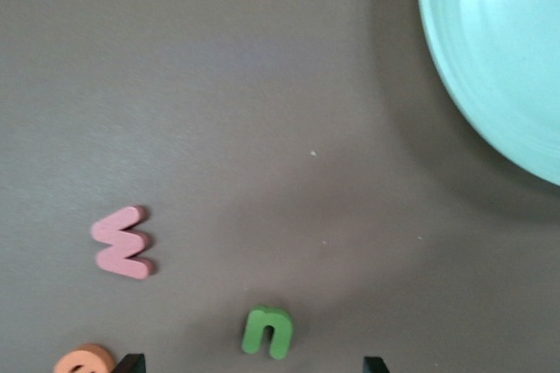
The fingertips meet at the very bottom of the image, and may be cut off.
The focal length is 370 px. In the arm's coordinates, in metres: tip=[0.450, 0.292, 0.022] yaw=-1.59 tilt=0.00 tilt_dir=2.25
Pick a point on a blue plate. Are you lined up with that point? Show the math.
Blue plate: at (509, 56)
Spot straight below the gripper: (260, 341)
Error right in the image ≈ 0.117 m
Error up in the image ≈ 0.136 m
Image right, in the arm's axes = (cos(yaw), sin(yaw)) = (cos(-1.59), sin(-1.59)) = (-0.019, -1.000)
Image up, in the arm's axes = (-sin(yaw), cos(yaw)) = (1.000, -0.019)
Move = error right × image right + error up × image up = 0.117 × (-0.019, -1.000) + 0.136 × (1.000, -0.019) = (0.134, -0.120) m
New position = tip + move = (0.450, 0.292) + (0.134, -0.120) = (0.584, 0.172) m
Length of the move = √(0.134² + (-0.120)²) = 0.180 m
Lined up (within 0.02 m)? 0.180 ≥ 0.02, so no
